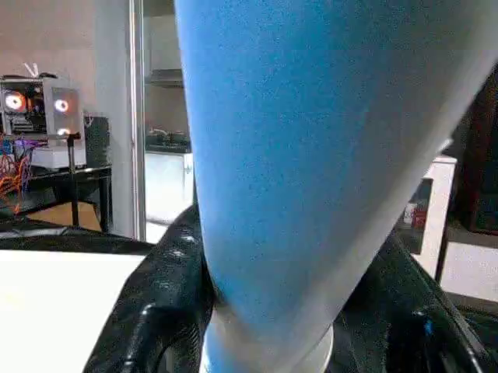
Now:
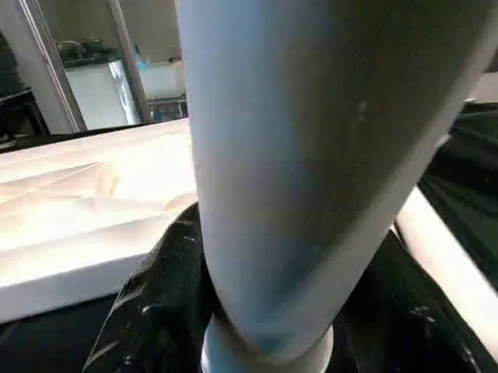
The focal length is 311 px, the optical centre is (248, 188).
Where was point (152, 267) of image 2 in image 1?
on the gripper
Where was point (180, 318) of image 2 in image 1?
on the gripper
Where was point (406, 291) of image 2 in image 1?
on the gripper
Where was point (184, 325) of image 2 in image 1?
on the gripper
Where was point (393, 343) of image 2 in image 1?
on the gripper
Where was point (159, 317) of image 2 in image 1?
on the gripper
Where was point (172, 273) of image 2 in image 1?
on the gripper
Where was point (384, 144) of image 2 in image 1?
on the gripper
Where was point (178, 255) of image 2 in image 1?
on the gripper
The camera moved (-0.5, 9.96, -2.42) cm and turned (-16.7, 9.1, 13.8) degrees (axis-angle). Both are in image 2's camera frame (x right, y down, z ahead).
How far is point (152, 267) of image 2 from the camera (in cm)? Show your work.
Same point in image 1: it moves with the camera, so can't triangulate
Estimated depth ~ 7.1 cm
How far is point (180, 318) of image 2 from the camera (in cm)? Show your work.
Same point in image 1: it moves with the camera, so can't triangulate
Estimated depth ~ 6.2 cm
